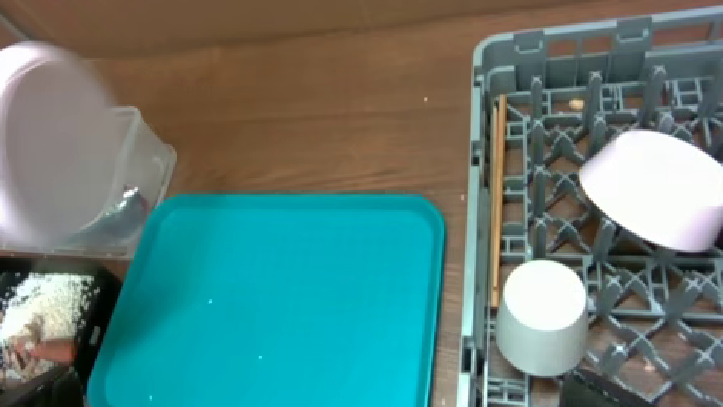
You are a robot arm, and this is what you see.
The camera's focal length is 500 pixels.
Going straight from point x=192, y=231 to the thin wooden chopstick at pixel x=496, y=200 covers forty centimetres.
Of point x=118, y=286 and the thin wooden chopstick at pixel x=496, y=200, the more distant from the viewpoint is point x=118, y=286.
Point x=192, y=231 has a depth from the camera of sixty-six centimetres.
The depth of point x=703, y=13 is forty-nine centimetres.
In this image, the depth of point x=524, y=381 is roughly forty-six centimetres.
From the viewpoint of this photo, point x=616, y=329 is forty-six centimetres away.
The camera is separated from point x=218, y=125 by seventy-six centimetres.
